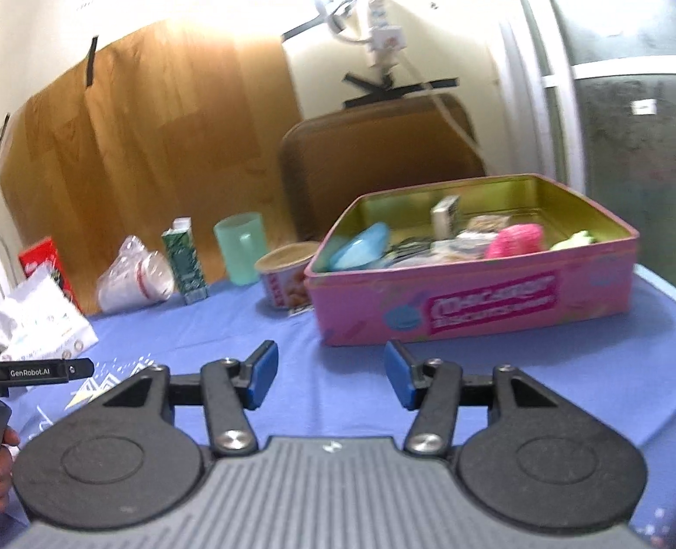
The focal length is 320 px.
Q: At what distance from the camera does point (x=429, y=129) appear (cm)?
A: approx. 53.0 cm
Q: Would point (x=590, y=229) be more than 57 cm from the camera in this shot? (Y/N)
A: N
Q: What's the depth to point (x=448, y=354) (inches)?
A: approx. 9.4 in
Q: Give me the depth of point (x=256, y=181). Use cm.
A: approx. 56.9 cm
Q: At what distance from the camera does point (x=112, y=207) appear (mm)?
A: approx. 547 mm
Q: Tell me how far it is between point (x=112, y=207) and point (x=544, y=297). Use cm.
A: approx. 73.1 cm
